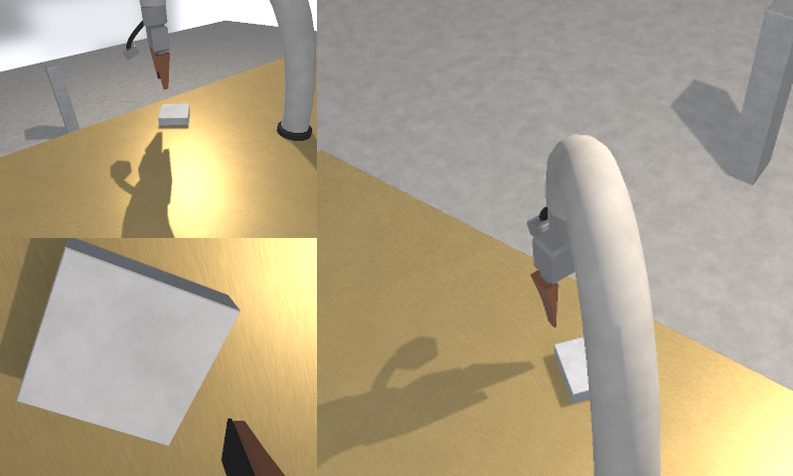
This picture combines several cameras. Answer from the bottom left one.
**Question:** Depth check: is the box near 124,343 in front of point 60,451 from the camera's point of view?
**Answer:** Yes.

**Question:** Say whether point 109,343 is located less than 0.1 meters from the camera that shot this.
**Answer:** No.

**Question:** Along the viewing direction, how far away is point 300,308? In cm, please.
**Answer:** Approximately 26.9 centimeters.

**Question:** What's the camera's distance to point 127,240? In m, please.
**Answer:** Approximately 0.237 meters.

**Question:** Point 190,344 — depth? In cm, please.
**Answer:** Approximately 24.0 centimeters.

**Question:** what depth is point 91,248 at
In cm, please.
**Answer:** Approximately 22.6 centimeters.

